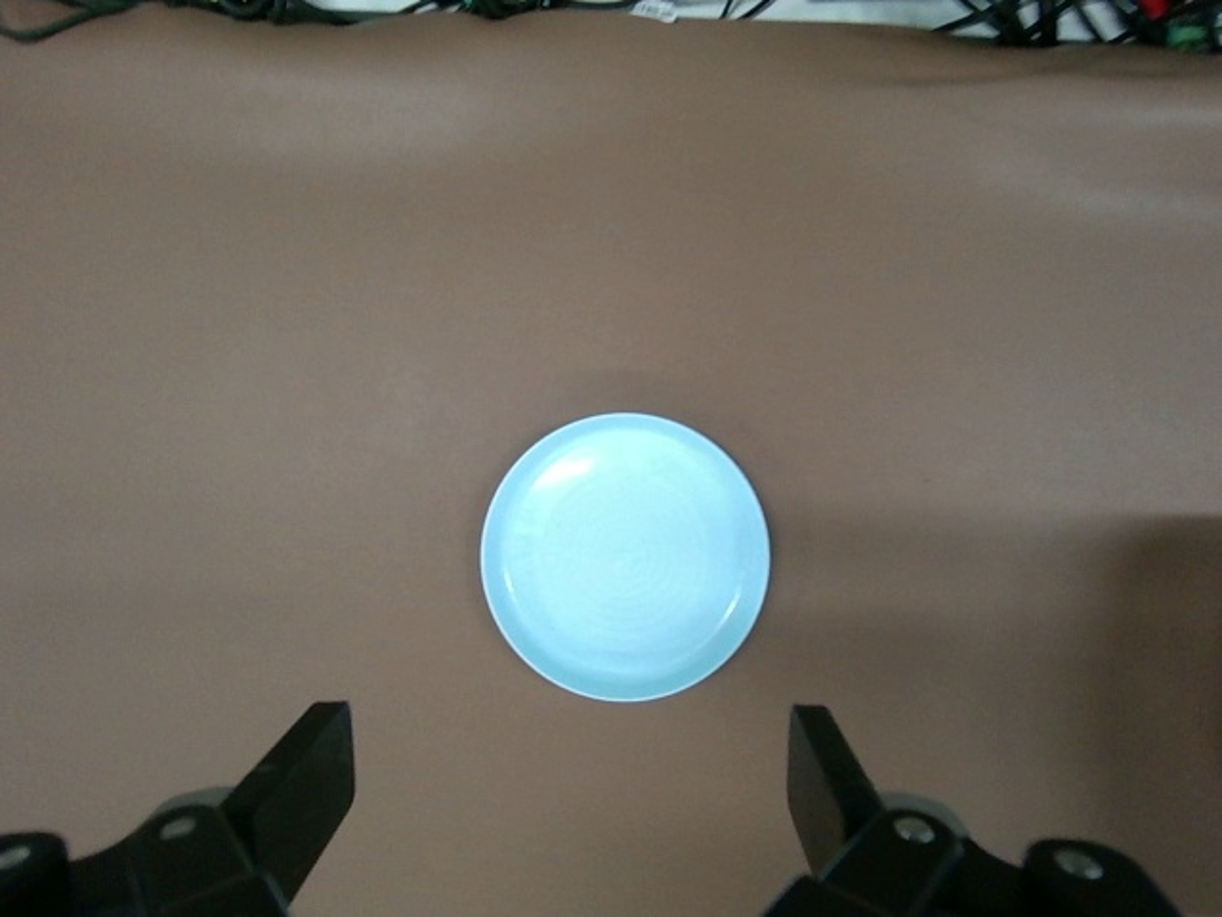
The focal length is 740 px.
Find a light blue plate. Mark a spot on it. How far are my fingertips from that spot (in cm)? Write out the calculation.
Where the fingertips would meet: pixel (570, 747), depth ≈ 16.4 cm
Light blue plate: pixel (625, 533), depth ≈ 49.1 cm
Forward = object depth - fingertip depth = 49.1 - 16.4 = 32.7 cm
Right of the fingertips ≈ 1.6 cm
Down from the fingertips ≈ -1.8 cm
Total distance = √(forward² + right² + down²) = √(32.7² + 1.6² + (-1.8)²) = 32.8 cm
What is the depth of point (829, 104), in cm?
49.5
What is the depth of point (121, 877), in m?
0.10
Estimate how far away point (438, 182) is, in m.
0.51
